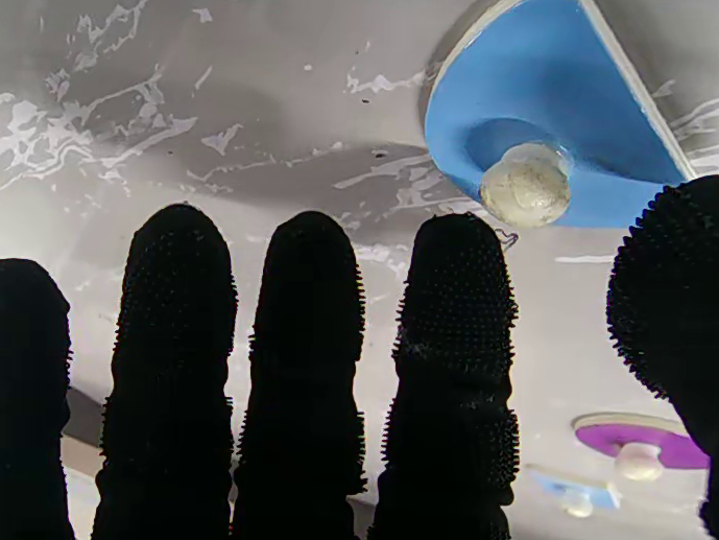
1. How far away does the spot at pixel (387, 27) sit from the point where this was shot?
8.7 cm
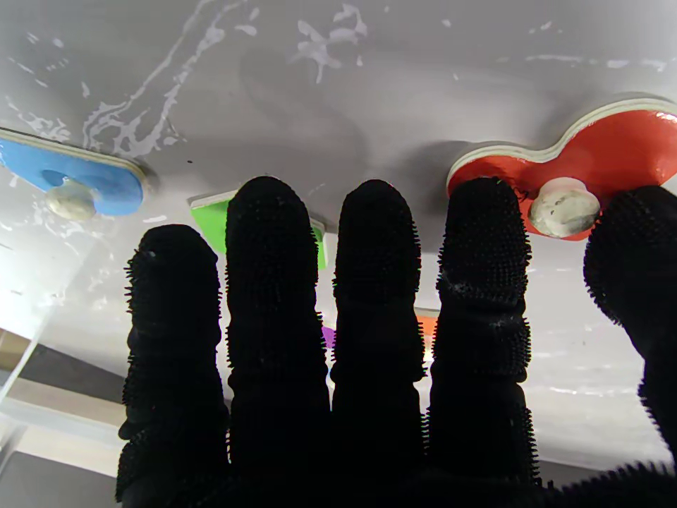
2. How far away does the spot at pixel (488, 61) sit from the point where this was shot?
6.8 cm
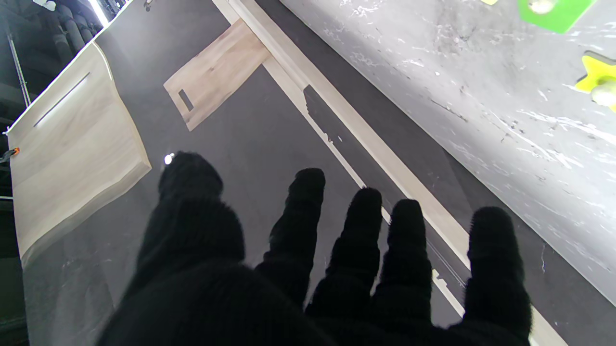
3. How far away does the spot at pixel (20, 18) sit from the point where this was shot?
194.2 cm
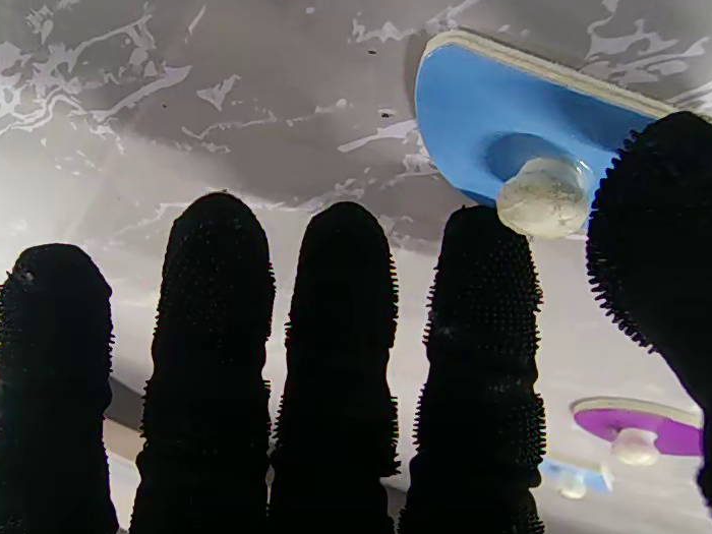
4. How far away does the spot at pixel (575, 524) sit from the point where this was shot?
41.5 cm
